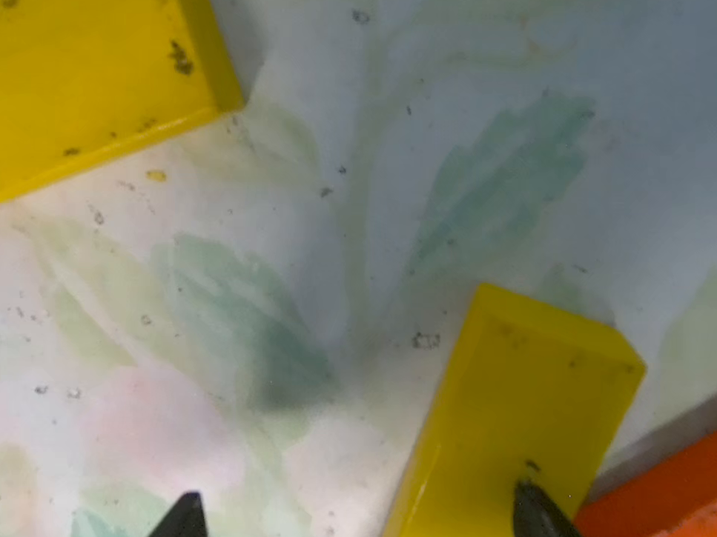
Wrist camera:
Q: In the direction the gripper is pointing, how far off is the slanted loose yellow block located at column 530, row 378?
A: Approximately 0.007 m
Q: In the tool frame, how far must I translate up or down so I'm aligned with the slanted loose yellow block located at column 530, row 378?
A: Up 0.024 m
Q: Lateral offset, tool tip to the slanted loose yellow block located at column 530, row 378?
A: Right 0.033 m
